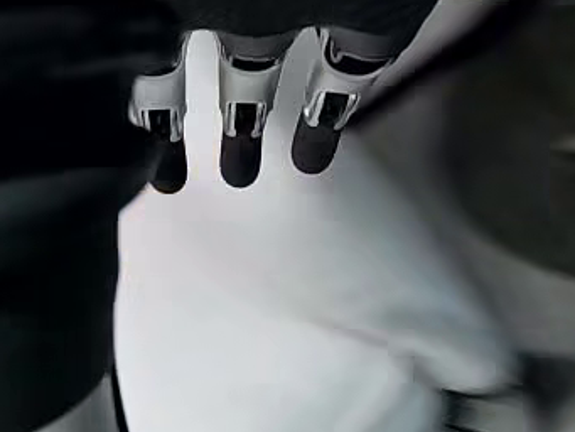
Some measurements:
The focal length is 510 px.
- does the camera sit more than 670 millimeters from the spot at (267, 338)
- No
- does the camera sit more than 560 millimeters from the spot at (231, 336)
- No
- does the camera sit more than 100 millimeters from the spot at (203, 22)
- No
- does the camera sit more than 190 millimeters from the spot at (304, 269)
- Yes
